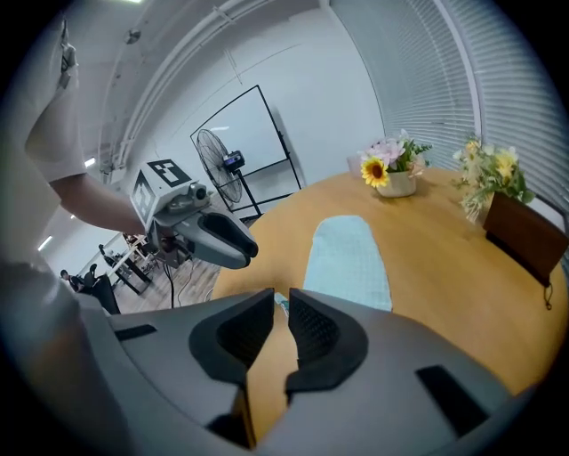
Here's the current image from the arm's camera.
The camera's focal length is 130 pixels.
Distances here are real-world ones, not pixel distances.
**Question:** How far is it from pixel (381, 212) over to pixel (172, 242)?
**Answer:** ~46.8 centimetres

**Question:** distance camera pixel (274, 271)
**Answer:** Around 30.6 centimetres.

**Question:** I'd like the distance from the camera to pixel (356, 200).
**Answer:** Its depth is about 41.8 centimetres.

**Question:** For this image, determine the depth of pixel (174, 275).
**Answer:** Roughly 200.2 centimetres from the viewpoint.

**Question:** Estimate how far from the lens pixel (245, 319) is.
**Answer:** Estimated at 7.3 centimetres.

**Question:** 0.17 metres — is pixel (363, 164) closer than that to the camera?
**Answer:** no

